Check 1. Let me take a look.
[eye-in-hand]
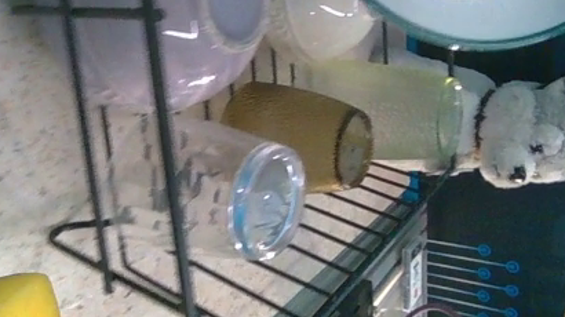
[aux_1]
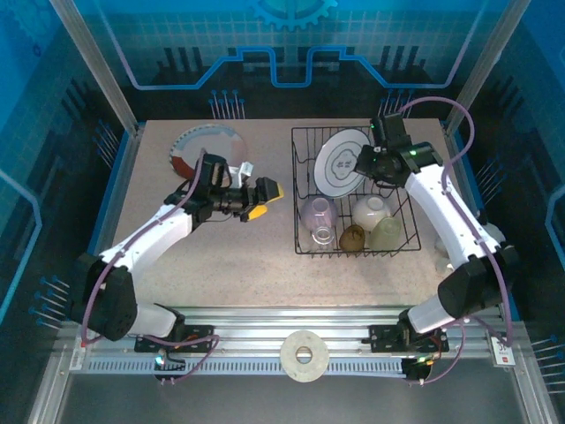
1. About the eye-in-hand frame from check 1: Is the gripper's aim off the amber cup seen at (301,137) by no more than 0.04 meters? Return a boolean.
false
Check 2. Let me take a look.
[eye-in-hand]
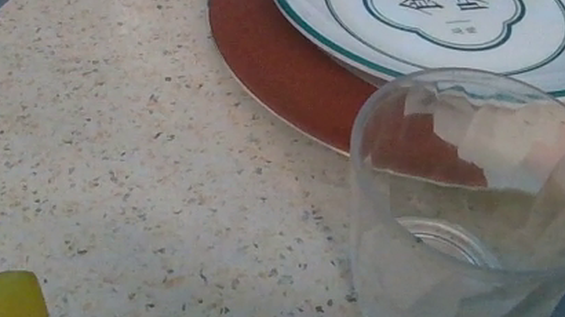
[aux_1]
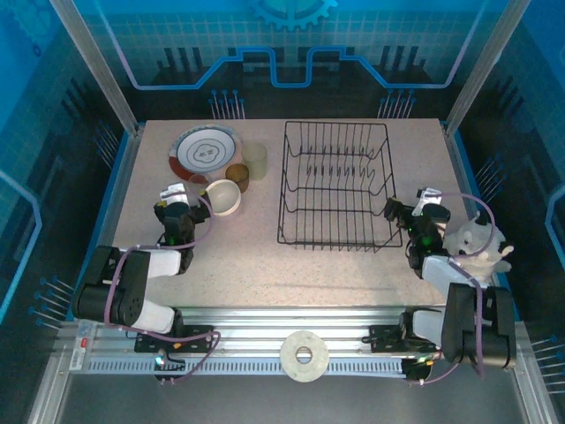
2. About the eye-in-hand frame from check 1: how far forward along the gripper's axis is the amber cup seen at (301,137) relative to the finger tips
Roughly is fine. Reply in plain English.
The amber cup seen at (301,137) is 0.21 meters ahead.
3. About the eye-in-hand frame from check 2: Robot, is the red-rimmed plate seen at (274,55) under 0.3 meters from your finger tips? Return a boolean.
true
